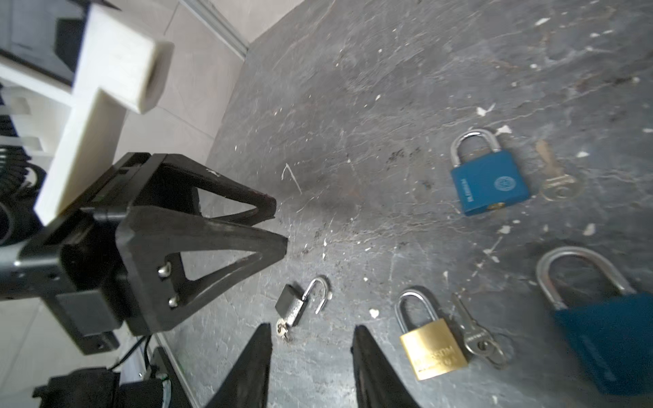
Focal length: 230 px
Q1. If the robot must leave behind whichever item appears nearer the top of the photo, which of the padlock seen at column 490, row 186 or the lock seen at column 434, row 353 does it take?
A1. The lock.

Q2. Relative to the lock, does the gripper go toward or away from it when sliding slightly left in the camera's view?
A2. Away from.

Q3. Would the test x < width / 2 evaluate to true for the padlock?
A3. No.

